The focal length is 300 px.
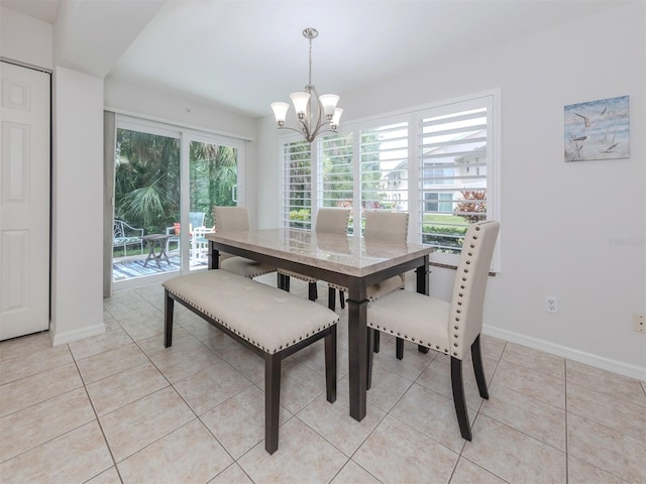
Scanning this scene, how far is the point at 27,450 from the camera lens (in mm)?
1306

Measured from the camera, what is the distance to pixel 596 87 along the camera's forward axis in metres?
1.98

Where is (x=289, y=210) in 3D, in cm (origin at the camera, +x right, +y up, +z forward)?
(-48, 45, 425)

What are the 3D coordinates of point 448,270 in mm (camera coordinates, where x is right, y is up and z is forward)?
(1138, -261, 2729)

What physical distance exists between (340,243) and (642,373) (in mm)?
2075

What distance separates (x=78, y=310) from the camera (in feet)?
7.64

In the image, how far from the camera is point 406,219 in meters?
2.47

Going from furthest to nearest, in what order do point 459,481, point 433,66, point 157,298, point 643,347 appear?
point 157,298 → point 433,66 → point 643,347 → point 459,481

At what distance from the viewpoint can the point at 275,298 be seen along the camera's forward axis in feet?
5.74

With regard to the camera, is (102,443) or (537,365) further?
(537,365)

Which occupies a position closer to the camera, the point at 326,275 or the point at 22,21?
the point at 326,275

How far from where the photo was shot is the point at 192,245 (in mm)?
4133

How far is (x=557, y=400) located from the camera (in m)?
1.67

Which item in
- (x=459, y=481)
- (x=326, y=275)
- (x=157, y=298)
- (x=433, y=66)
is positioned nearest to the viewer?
(x=459, y=481)

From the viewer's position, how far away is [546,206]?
220cm

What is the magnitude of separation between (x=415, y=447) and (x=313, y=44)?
275 cm

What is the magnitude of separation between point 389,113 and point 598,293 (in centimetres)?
225

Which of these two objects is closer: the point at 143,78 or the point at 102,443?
the point at 102,443

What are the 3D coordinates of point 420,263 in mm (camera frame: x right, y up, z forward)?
(640, -143, 1979)

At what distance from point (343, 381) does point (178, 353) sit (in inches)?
47.4

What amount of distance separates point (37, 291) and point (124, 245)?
1.25 m

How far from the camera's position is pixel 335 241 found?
90.8 inches

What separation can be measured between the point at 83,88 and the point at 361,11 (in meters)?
2.07
